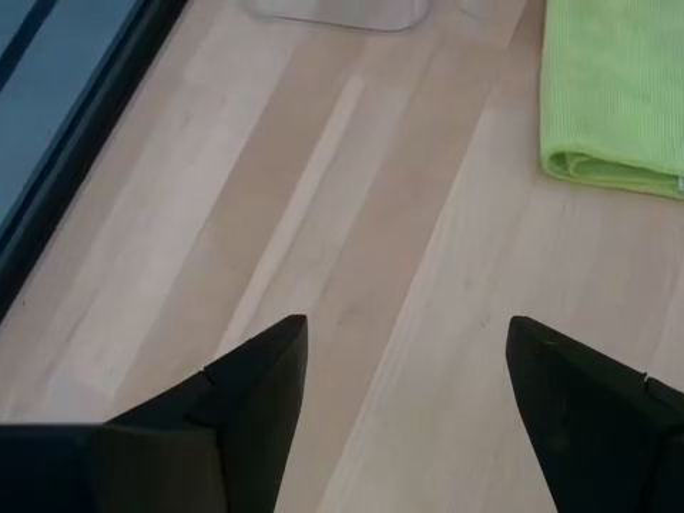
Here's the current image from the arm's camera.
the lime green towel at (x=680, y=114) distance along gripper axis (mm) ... 201
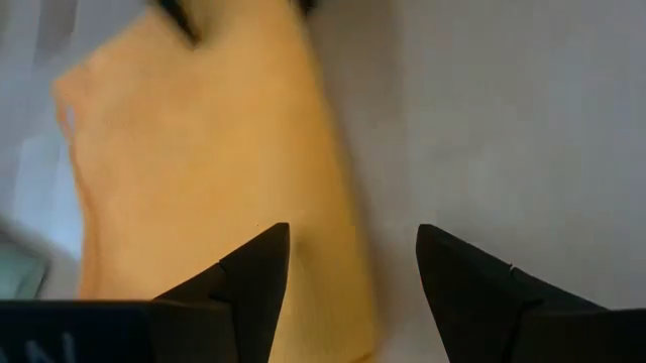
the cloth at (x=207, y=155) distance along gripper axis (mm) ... 59
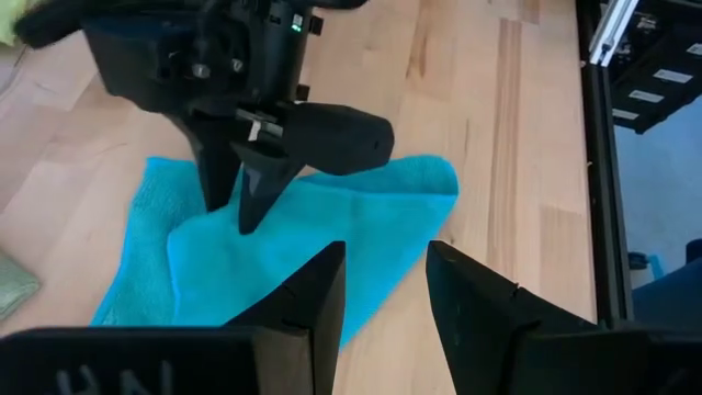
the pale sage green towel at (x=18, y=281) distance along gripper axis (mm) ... 111
